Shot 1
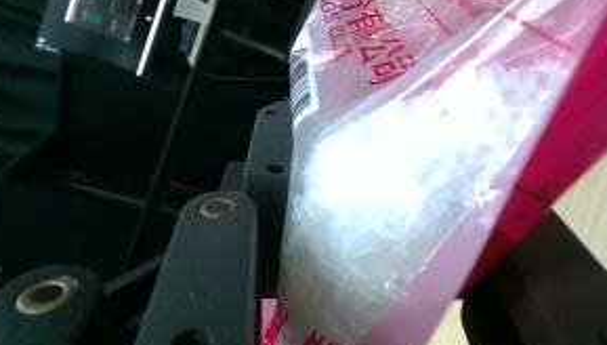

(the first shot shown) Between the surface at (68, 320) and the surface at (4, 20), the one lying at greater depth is the surface at (4, 20).
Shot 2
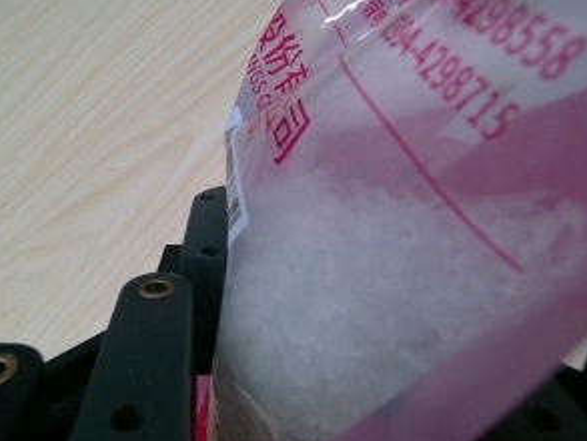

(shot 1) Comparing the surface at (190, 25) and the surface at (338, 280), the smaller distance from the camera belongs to the surface at (338, 280).
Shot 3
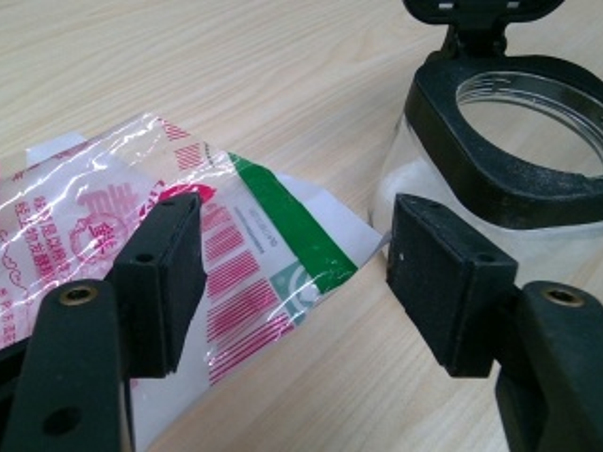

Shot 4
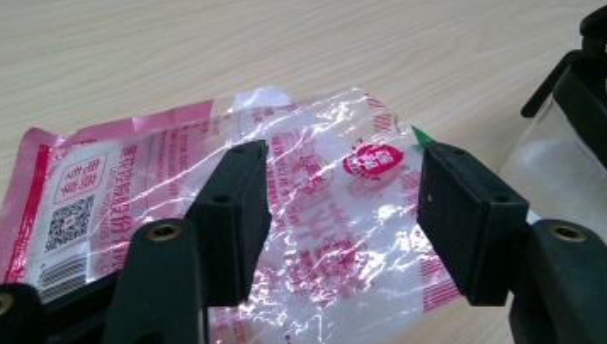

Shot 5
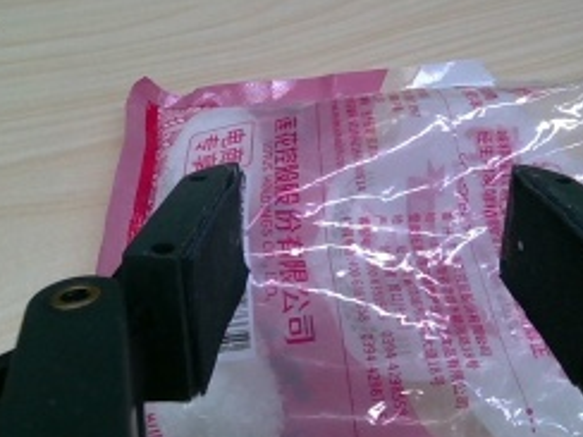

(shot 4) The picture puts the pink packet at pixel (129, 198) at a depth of 0.5ft.
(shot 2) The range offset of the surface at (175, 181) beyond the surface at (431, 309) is 0.4ft.
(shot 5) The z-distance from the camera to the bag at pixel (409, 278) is 0.5ft.
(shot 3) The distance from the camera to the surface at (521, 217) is 0.4ft.
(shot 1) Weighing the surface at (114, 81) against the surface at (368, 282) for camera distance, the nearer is the surface at (368, 282).
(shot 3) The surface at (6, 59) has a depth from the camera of 0.9ft.
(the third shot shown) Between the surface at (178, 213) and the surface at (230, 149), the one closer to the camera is the surface at (178, 213).
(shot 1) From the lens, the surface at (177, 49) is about 4.8ft away.
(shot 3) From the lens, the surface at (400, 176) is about 0.6ft away.
